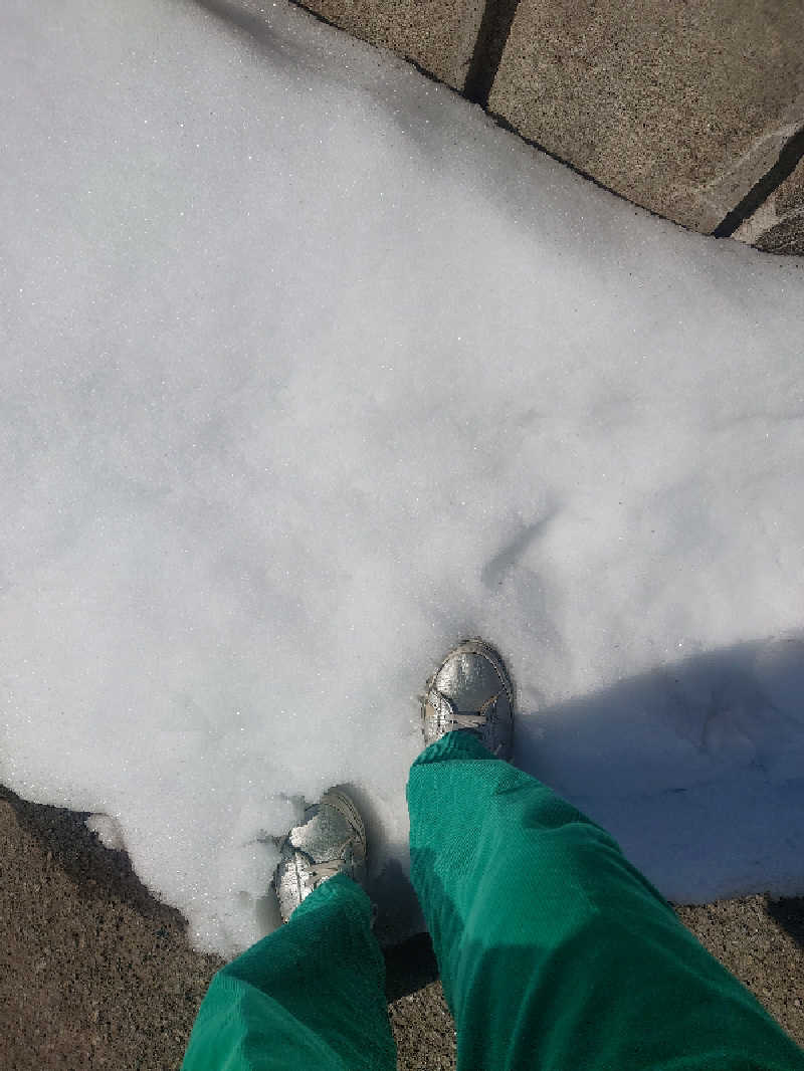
The span of the metallic silver shoe seen at (x=321, y=850) from edge to edge is 3.7 inches.
